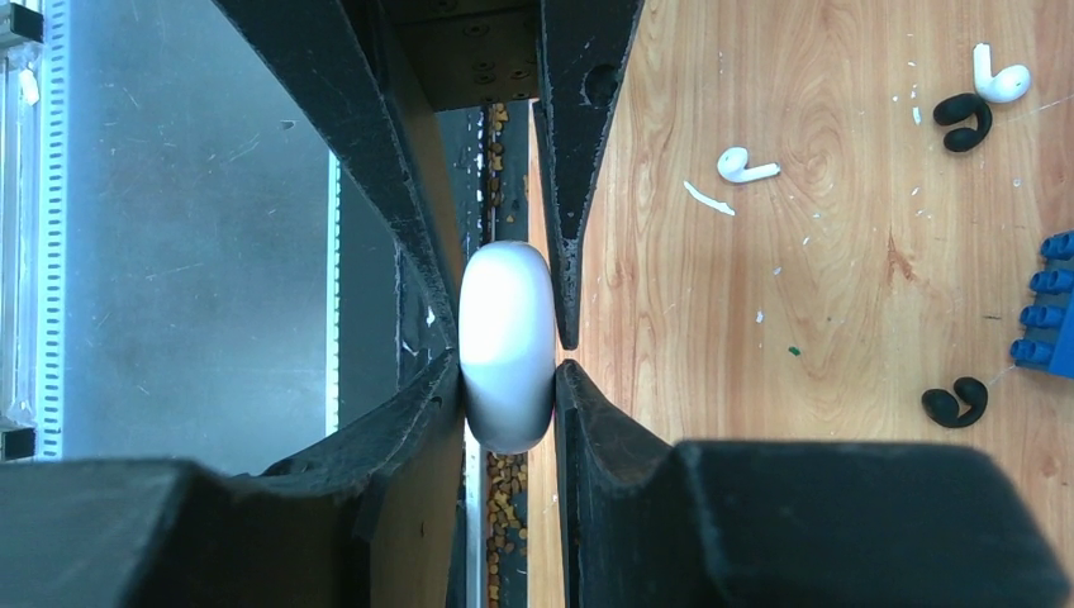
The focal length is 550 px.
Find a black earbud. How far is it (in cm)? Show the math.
Pixel: (964, 107)
Edge pixels: (955, 95), (974, 145)
Apparent size = √((974 − 955)² + (145 − 95)²) = 53 px
Actual size ≈ 2.5 cm
Distance = focal length × actual size / apparent size = 550 × 2.5 / 53 = 25.9 cm
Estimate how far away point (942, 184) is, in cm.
26.6
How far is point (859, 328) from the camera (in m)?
0.279
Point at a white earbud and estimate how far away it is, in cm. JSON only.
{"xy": [1001, 88], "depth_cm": 25.0}
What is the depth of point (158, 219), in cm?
48.1
